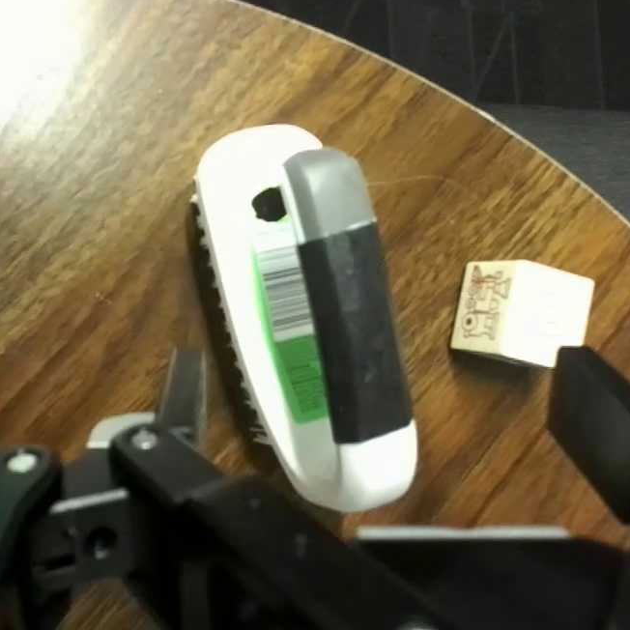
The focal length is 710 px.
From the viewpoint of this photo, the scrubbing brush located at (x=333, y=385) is 165mm away.
